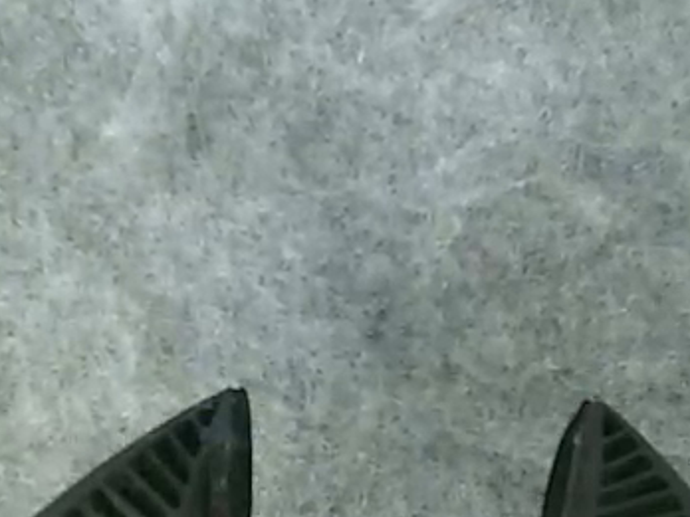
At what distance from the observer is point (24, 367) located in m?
0.16

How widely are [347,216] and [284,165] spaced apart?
0.01m

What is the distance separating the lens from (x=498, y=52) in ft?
0.55

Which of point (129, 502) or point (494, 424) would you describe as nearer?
point (129, 502)

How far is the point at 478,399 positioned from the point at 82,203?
80 mm

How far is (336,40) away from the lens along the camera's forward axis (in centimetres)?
16.3

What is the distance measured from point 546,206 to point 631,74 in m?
0.03

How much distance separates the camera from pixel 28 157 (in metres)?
0.16

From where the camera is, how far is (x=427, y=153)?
0.541 ft

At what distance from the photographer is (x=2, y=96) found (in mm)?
158

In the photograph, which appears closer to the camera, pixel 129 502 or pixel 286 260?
pixel 129 502

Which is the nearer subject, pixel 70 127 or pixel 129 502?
pixel 129 502

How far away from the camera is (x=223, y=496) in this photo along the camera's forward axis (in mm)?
113

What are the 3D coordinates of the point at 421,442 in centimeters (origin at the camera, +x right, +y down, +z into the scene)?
(1.4, 3.4, 16.5)

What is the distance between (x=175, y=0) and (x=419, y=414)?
0.09 meters

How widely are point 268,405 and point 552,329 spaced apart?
2.11 inches

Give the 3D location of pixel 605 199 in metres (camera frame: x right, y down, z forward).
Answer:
(0.048, -0.011, 0.168)

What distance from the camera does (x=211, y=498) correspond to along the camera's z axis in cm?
11.3

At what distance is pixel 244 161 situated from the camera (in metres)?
0.16

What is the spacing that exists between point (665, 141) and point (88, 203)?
105 mm

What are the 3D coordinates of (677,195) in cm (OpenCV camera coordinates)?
(6.1, -1.2, 16.9)
